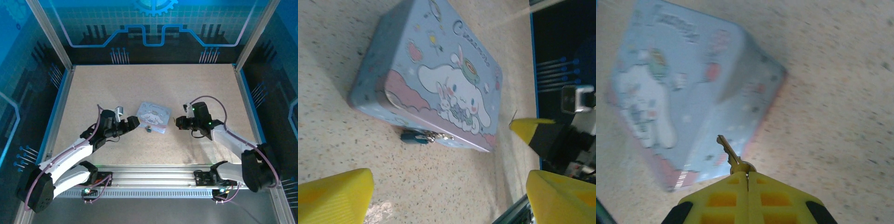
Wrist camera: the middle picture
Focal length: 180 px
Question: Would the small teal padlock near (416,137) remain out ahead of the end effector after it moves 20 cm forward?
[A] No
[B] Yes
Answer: A

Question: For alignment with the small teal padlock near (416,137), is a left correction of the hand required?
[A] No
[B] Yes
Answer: B

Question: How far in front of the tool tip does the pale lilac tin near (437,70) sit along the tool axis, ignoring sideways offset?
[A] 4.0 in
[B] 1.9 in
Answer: A

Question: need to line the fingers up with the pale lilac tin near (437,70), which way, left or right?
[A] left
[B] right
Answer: A

